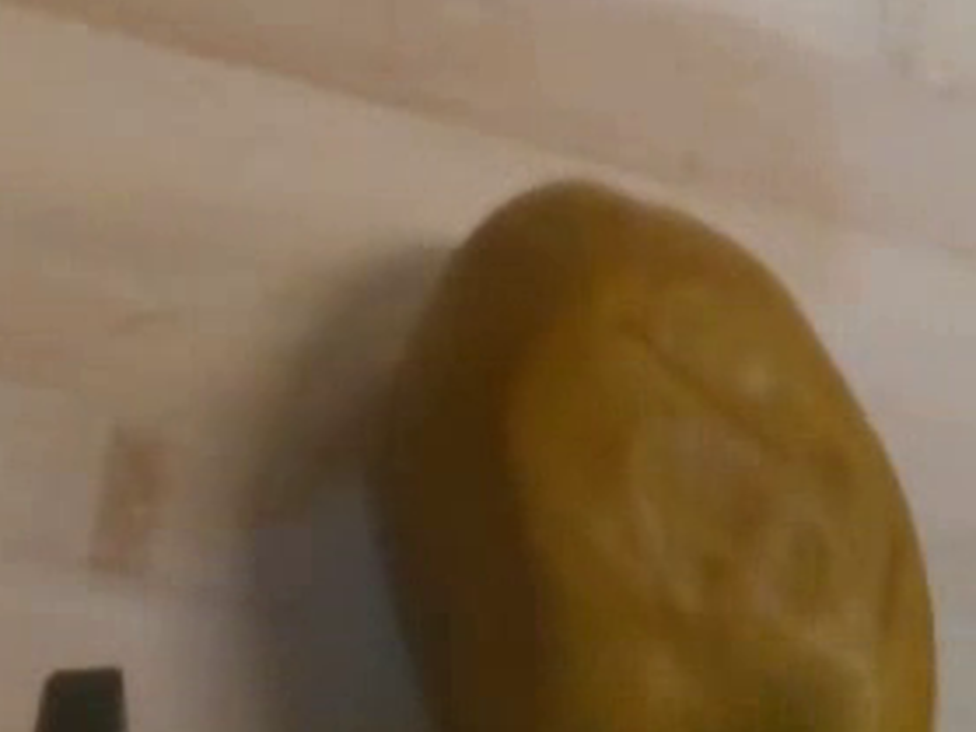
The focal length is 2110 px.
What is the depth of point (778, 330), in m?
0.228
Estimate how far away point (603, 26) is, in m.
0.287
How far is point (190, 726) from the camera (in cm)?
26.2
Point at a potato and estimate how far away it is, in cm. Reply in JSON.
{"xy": [673, 569], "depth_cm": 21.6}
